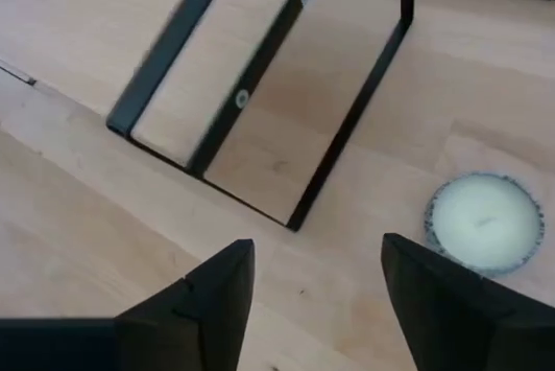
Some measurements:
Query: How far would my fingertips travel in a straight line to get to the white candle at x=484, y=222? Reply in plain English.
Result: Straight-line range from the fingertips to the white candle at x=484, y=222: 136 mm.
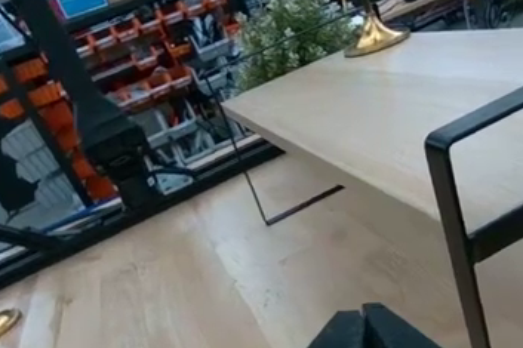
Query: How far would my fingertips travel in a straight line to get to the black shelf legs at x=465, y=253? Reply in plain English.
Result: Straight-line range from the fingertips to the black shelf legs at x=465, y=253: 46 mm.
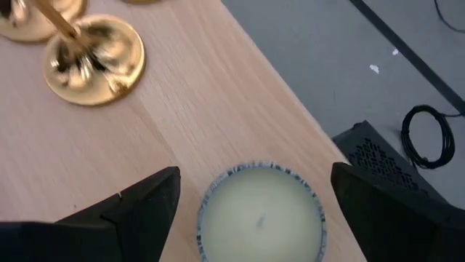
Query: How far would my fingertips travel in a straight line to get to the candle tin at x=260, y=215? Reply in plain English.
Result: Straight-line range from the fingertips to the candle tin at x=260, y=215: 21 mm.
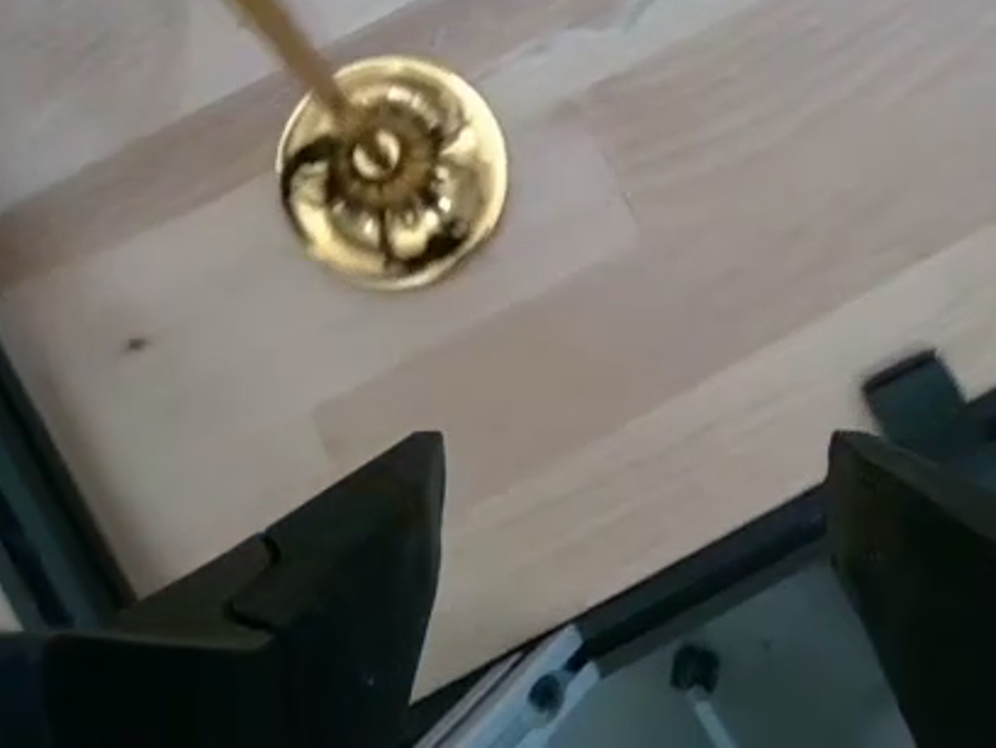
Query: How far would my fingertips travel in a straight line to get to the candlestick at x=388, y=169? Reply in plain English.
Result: Straight-line range from the fingertips to the candlestick at x=388, y=169: 154 mm.
